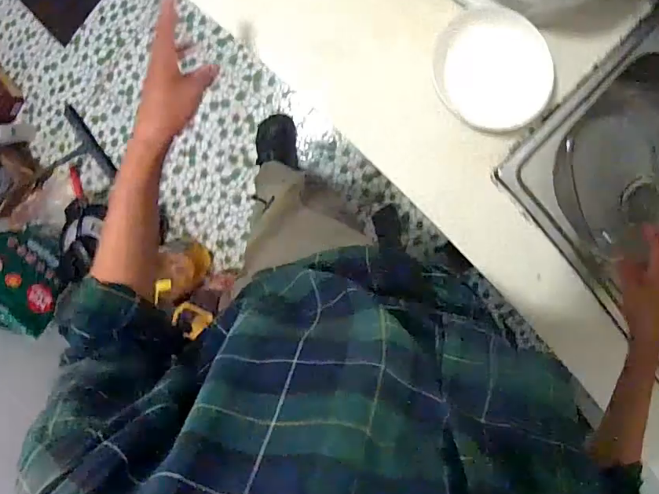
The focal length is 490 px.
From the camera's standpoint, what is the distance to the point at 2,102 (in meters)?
1.211

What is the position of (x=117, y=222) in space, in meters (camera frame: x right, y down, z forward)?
(-0.181, -0.022, 0.389)

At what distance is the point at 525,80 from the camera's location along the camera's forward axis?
484 millimetres

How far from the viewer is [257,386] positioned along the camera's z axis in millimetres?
264

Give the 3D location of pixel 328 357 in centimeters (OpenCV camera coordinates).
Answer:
(-0.1, 6.6, 28.5)

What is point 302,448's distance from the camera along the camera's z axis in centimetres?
21.7

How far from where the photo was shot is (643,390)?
1.436 feet

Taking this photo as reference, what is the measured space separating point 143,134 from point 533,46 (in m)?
0.416

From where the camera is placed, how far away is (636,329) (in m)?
0.461

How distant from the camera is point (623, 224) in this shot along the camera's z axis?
0.744 m

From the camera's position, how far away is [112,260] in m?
0.387

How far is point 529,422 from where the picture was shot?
28.3 cm

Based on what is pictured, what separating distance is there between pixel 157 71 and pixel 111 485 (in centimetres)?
34.8

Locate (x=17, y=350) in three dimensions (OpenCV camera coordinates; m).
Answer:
(-0.666, 0.210, 0.861)
